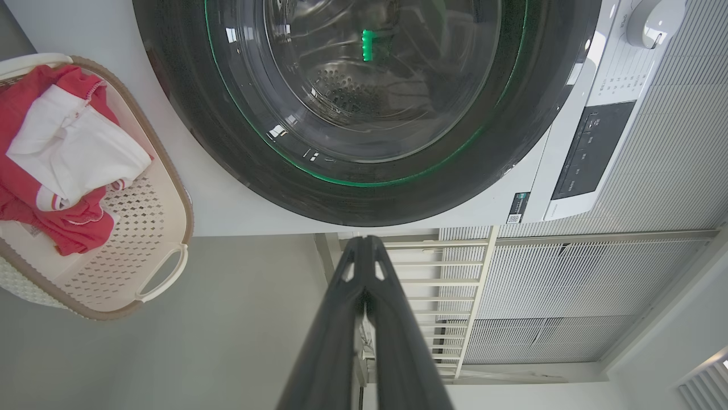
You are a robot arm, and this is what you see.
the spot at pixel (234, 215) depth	497 mm
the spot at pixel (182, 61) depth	346 mm
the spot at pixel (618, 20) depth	387 mm
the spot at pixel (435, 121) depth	419 mm
